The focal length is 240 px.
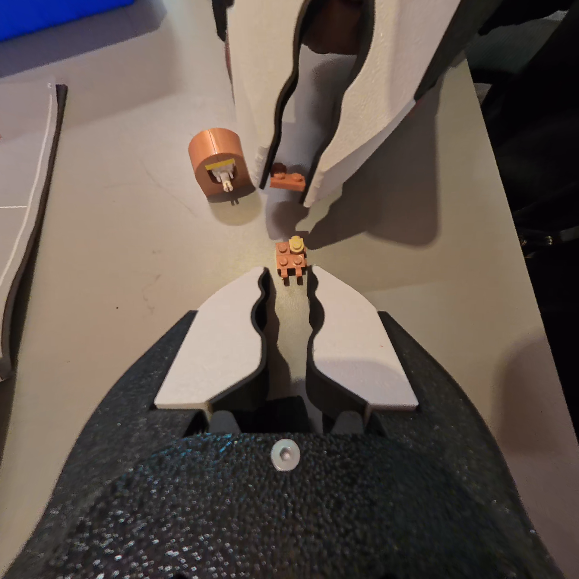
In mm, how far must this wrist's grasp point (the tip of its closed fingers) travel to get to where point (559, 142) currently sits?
200

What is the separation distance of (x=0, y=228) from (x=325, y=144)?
0.637 ft

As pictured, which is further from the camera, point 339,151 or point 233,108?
point 233,108

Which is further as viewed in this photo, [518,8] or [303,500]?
[518,8]

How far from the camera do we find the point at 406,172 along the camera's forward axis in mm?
162

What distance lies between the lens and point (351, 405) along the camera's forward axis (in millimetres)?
64

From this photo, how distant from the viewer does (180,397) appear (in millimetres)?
63

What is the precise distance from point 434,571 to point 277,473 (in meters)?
0.03

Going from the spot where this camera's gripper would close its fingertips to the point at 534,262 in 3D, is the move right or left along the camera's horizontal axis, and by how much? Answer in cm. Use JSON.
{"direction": "right", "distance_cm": 17.7}

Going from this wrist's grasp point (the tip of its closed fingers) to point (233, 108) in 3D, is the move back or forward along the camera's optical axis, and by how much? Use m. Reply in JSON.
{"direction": "forward", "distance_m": 0.027}

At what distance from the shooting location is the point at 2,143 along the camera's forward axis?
0.16m

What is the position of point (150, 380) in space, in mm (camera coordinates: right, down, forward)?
(-39, 25, 67)

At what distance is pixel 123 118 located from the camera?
0.17m

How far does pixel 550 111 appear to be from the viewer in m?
0.17

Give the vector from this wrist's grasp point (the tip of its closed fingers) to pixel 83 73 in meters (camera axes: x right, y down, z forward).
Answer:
(-0.147, -0.145, 0.031)

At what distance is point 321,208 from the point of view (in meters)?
0.16

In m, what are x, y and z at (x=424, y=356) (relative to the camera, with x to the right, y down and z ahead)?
(0.042, 0.021, 0.075)

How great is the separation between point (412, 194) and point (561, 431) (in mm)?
156

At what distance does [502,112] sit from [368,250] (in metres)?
0.18

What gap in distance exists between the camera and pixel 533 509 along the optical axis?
0.403 feet

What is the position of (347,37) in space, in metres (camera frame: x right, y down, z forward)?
(0.028, -0.121, 0.117)

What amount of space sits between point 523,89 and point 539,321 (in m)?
0.18

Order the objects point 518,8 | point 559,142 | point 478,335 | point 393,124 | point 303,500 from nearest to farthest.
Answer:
1. point 303,500
2. point 393,124
3. point 478,335
4. point 559,142
5. point 518,8

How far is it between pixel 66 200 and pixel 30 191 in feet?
0.07

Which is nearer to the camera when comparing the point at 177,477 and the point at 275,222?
the point at 177,477

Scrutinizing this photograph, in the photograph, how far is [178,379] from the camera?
0.223ft

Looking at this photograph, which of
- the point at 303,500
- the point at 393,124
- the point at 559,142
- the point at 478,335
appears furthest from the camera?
the point at 559,142
